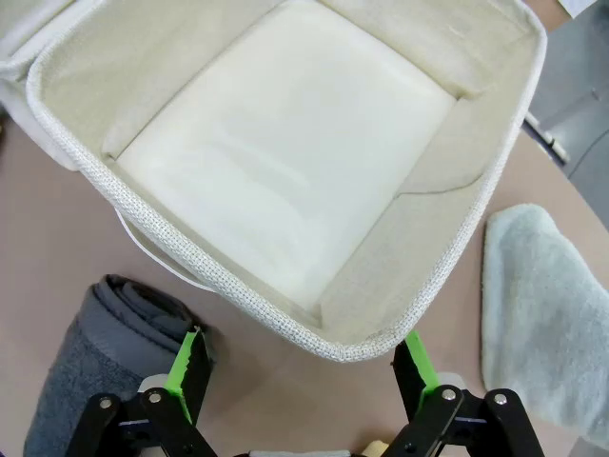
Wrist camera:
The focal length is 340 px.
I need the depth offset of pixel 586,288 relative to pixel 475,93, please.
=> -8.3 cm
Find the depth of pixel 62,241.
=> 23.0 cm
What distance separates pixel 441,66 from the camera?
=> 28.0 cm
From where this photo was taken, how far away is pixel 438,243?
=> 14.4 cm
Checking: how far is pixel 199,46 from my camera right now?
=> 23.7 cm
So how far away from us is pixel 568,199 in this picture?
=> 32.3 cm
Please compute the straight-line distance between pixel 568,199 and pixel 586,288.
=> 19.1 cm
